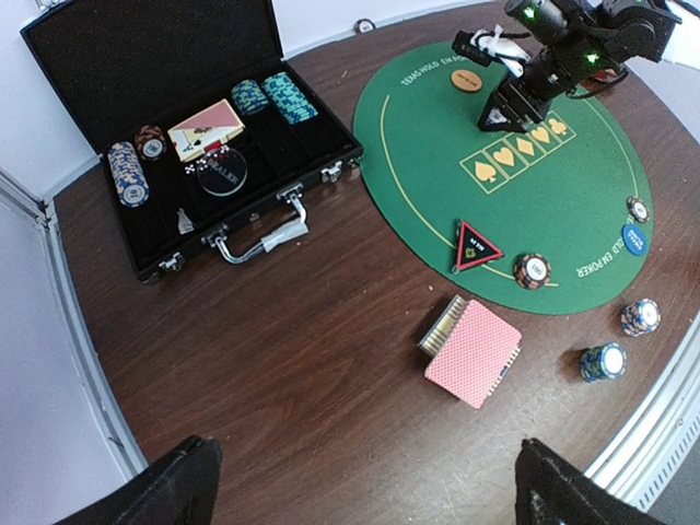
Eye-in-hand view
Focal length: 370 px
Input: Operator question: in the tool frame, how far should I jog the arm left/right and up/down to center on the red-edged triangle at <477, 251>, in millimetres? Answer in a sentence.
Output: The in-plane displacement from the gripper axis to the red-edged triangle at <477, 251> amounts to 128 mm right and 54 mm down.
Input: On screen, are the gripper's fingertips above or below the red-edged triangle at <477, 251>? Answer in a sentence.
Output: In the frame, the gripper's fingertips are below the red-edged triangle at <477, 251>.
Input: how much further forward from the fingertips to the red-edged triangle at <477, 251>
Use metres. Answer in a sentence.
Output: In the pointing direction, the distance still to close between the jaws and the red-edged triangle at <477, 251> is 0.311 m.
